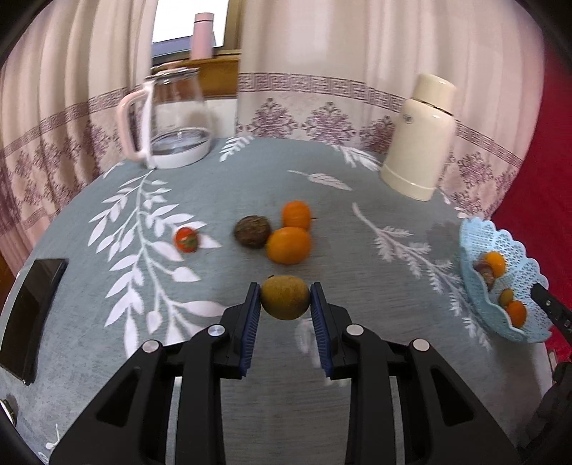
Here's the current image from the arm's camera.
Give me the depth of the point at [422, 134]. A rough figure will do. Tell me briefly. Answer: I'd say 30 cm.
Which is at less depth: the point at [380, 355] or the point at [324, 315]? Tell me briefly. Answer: The point at [380, 355] is nearer the lens.
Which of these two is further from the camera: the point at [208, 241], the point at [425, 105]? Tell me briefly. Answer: The point at [425, 105] is further away.
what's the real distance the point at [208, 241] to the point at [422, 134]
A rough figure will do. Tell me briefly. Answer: 38 cm
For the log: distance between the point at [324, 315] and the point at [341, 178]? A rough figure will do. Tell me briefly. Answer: They're about 32 cm apart.
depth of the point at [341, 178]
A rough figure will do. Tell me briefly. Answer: Approximately 37 cm.
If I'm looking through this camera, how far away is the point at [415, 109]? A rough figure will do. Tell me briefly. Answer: It's 29 cm away.
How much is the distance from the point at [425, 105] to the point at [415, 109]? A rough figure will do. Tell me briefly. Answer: roughly 2 cm
